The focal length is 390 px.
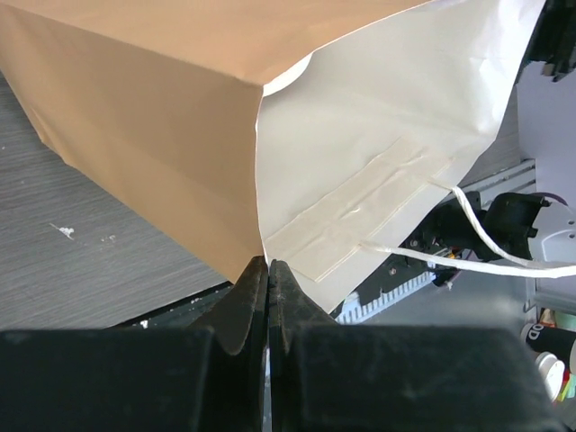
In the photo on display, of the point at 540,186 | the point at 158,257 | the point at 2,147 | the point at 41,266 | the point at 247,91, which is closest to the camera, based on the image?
the point at 247,91

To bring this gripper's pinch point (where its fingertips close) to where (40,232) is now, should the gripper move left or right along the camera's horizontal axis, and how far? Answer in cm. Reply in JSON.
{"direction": "left", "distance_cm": 20.5}

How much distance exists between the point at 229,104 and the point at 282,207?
0.415 ft

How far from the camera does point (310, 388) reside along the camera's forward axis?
32mm

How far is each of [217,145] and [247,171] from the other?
1.3 centimetres

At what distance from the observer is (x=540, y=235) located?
47.8 centimetres

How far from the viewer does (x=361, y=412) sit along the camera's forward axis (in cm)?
3.0

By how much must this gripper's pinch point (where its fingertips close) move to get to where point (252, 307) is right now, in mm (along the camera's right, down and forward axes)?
(0, 3, -56)

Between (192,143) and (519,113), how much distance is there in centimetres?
83.6

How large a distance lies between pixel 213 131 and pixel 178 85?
0.68 inches

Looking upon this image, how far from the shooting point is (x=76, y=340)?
3.3 centimetres

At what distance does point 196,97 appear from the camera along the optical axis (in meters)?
0.109

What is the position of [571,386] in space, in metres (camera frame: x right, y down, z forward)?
(0.615, 0.371, 0.857)

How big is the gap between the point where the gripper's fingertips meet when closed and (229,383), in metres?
0.101

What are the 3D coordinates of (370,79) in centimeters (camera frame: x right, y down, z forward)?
(5.5, -9.1, 26.3)

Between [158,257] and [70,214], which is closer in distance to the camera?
[70,214]

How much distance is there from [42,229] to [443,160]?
324 mm

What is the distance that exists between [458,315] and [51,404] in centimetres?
75.1

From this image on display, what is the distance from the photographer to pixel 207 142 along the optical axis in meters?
0.116

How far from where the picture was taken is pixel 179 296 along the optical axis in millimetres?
400

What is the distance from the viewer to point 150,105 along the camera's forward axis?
0.129 m

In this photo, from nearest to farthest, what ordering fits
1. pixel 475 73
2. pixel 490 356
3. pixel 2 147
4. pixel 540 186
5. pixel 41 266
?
pixel 490 356 < pixel 475 73 < pixel 2 147 < pixel 41 266 < pixel 540 186

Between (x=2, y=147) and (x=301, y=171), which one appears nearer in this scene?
(x=301, y=171)

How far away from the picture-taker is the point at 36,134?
31.6 cm

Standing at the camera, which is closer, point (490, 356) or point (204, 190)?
point (490, 356)

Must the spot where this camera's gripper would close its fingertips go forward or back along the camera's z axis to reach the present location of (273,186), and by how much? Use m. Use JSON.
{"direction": "forward", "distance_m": 0.079}

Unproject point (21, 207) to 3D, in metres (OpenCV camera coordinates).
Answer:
(-0.224, -0.007, 0.315)
